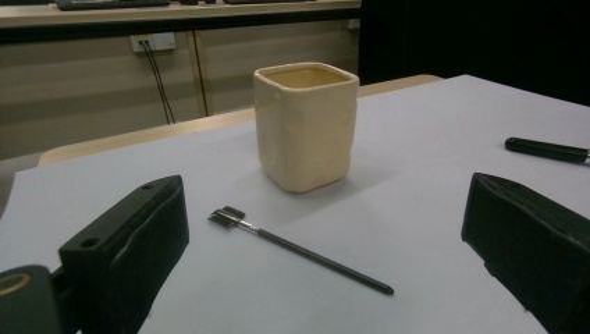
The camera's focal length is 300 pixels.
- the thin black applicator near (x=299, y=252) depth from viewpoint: 23.9 cm.
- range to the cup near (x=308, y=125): 25.8 cm.
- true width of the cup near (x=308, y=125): 9.5 cm.
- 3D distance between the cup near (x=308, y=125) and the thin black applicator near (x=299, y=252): 10.5 cm.
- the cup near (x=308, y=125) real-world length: 13.5 cm.
